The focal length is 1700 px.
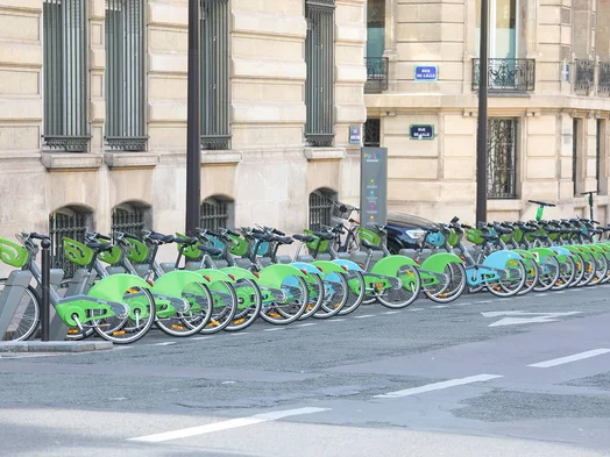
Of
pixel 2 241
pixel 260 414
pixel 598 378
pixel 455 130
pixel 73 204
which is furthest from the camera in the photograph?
pixel 455 130

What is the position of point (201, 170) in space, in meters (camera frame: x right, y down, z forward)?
(-1.51, -0.85, 24.88)

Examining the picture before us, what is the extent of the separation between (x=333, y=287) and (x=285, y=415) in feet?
25.7

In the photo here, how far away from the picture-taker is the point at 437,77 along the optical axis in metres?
35.8

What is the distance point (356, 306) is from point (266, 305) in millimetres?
1666

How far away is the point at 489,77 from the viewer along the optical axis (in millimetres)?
36489

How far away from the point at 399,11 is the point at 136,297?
70.3 ft

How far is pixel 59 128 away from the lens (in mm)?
22212

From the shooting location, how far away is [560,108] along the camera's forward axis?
3692cm

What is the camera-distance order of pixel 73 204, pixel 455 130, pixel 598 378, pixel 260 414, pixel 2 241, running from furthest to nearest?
1. pixel 455 130
2. pixel 73 204
3. pixel 2 241
4. pixel 598 378
5. pixel 260 414

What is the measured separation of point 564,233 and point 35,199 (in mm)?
7848

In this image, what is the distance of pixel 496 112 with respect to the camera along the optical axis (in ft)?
119

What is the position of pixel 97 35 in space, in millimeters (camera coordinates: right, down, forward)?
(-2769, -2575, 22617)

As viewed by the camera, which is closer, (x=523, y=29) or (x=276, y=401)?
(x=276, y=401)

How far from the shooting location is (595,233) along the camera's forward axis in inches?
999

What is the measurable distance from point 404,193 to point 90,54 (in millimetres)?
14590

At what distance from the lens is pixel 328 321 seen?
1789 centimetres

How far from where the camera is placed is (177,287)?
627 inches

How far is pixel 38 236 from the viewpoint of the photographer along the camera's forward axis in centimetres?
1525

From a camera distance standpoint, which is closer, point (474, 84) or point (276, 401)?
point (276, 401)

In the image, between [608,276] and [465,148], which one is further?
[465,148]

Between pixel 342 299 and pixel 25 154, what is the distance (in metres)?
5.16

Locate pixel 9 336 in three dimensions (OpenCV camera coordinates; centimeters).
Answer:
(-269, 99, 1545)
